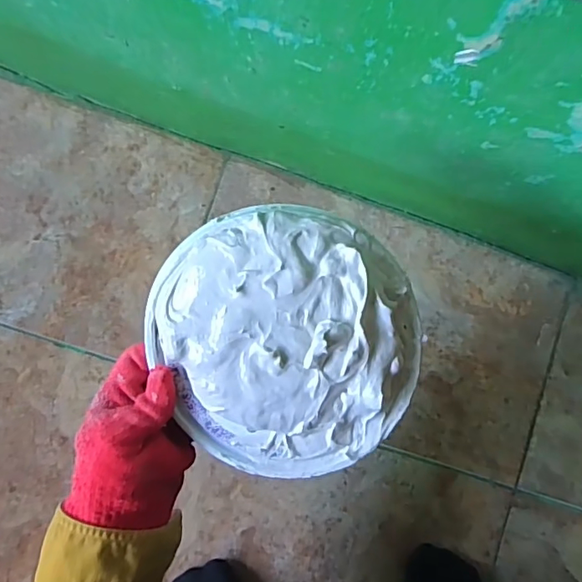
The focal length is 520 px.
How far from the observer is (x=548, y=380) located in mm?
567

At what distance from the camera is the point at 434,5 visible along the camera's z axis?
0.271m

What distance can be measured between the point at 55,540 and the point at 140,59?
1.173 ft

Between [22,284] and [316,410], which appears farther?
[22,284]

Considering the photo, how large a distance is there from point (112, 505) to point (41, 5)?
358 mm

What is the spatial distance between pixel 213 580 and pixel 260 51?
0.460m

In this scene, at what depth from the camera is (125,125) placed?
1.793 feet

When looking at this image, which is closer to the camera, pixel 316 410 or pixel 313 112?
pixel 316 410

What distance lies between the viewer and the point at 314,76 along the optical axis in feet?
1.214

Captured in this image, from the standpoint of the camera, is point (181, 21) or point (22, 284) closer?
point (181, 21)

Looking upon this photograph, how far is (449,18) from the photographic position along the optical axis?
0.908ft

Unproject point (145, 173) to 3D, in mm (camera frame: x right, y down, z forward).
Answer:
(-149, -120, 541)

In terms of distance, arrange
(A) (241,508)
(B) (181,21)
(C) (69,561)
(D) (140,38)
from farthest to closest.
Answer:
(A) (241,508) → (D) (140,38) → (B) (181,21) → (C) (69,561)

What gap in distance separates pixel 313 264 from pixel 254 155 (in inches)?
11.16

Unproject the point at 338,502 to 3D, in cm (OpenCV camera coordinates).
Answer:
(4.9, 21.8, 52.6)

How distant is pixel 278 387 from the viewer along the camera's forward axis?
1.028ft

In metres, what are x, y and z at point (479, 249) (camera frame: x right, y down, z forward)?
(0.208, -0.045, 0.574)

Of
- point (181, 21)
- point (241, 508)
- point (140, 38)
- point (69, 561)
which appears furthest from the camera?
point (241, 508)

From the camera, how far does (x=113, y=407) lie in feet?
1.124

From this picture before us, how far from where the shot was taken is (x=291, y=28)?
12.78 inches

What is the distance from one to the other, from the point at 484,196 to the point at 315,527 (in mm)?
361

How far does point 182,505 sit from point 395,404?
288 mm

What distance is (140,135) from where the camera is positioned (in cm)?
54.6
